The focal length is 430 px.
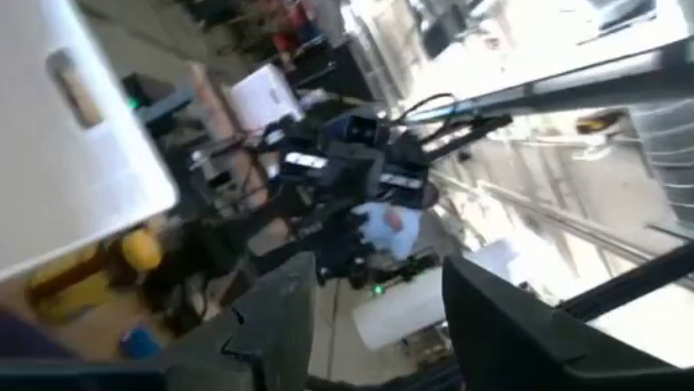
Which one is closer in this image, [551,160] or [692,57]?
[692,57]

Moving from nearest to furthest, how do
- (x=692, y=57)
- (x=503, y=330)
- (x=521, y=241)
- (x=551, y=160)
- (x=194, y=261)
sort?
(x=503, y=330)
(x=194, y=261)
(x=692, y=57)
(x=551, y=160)
(x=521, y=241)

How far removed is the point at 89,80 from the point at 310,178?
0.860ft

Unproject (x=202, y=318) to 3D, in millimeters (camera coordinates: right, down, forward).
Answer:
(-258, 220, 764)

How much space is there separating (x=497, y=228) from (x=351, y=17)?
310.4 cm

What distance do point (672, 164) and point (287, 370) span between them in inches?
100.98

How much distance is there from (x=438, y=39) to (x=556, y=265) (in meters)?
2.75

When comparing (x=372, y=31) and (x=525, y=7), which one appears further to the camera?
(x=372, y=31)

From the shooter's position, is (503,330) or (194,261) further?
(194,261)

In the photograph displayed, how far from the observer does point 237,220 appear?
72.0 cm

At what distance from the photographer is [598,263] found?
401.3cm

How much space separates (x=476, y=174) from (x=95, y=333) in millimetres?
5155

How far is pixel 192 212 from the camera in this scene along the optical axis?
2590 mm

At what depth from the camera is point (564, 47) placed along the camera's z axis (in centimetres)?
288.6

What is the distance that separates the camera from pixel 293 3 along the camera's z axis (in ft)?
17.72

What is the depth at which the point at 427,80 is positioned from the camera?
5.13 m

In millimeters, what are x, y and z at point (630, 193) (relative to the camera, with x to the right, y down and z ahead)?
(2150, -15, 3241)

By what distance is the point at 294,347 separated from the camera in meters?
0.08

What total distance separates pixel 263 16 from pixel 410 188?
558.4cm

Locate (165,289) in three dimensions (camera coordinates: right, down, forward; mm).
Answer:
(-292, 151, 686)

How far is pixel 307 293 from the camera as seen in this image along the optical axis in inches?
3.67

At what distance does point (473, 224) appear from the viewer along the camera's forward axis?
5253 mm

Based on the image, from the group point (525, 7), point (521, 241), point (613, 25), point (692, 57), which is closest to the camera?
point (692, 57)
